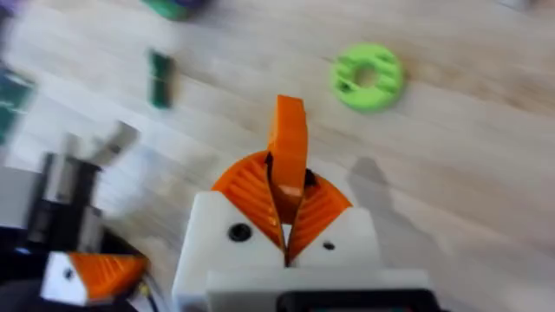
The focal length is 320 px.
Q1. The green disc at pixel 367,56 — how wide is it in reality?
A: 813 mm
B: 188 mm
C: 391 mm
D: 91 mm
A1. D: 91 mm

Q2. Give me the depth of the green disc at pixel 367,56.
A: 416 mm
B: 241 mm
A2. A: 416 mm

